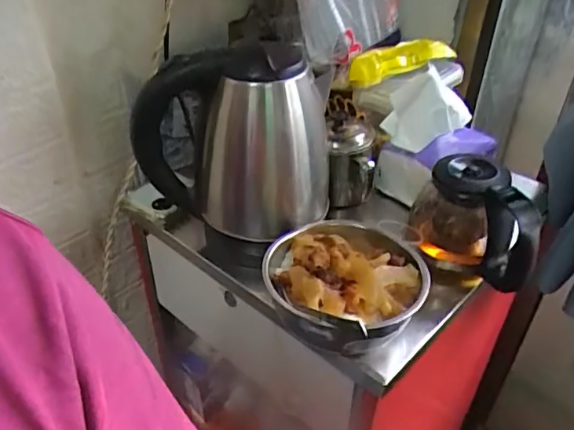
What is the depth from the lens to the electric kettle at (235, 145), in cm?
60.3
